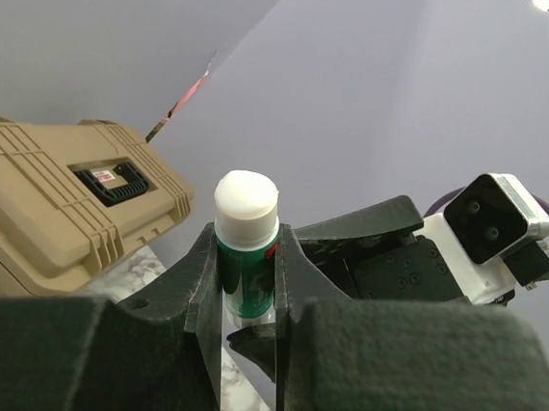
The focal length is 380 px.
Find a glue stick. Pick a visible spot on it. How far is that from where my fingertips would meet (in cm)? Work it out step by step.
Where the fingertips would meet: pixel (251, 232), depth ≈ 14.9 cm
Glue stick: pixel (245, 194), depth ≈ 10.6 cm
Ahead = object depth - fingertip depth = 10.6 - 14.9 = -4.3 cm
Right of the fingertips ≈ 0.0 cm
Down from the fingertips ≈ -1.6 cm
Distance = sqrt(ahead^2 + right^2 + down^2) = sqrt((-4.3)^2 + 0.0^2 + (-1.6)^2) = 4.6 cm
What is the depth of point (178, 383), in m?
0.061
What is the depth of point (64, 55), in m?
0.622
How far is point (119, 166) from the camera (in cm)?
62.7
